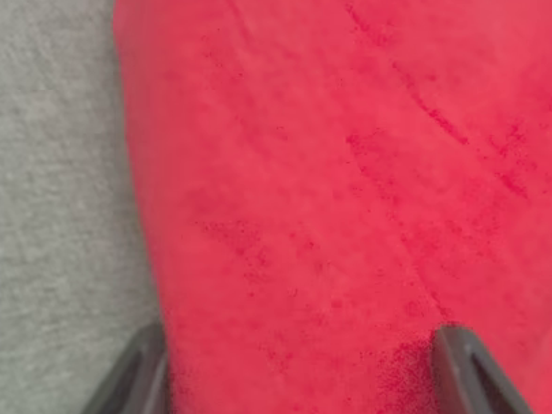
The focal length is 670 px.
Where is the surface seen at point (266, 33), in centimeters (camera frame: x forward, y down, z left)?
(13.5, -3.3, 0.2)

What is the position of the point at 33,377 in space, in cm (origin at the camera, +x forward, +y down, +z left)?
(9.5, 2.4, 3.4)

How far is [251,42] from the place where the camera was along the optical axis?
0.428 ft

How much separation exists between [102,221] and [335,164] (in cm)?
4.5

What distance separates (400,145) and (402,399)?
0.188ft

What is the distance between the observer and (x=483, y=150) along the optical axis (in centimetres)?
15.1

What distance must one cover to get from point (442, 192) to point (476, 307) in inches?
1.03

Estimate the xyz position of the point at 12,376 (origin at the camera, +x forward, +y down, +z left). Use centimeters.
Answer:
(9.4, 2.4, 3.7)

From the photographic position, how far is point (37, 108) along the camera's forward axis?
0.397 ft

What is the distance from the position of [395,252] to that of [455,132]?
42 millimetres

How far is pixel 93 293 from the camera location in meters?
0.105

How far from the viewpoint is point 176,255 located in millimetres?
108

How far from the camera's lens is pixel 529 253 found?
0.136m

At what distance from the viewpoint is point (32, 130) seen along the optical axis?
118mm

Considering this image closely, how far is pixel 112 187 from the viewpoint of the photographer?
0.384 feet

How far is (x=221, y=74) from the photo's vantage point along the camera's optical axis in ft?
0.406

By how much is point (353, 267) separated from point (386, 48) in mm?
64

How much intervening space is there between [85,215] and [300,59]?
0.181 feet

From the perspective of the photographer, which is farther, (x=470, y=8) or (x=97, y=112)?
(x=470, y=8)
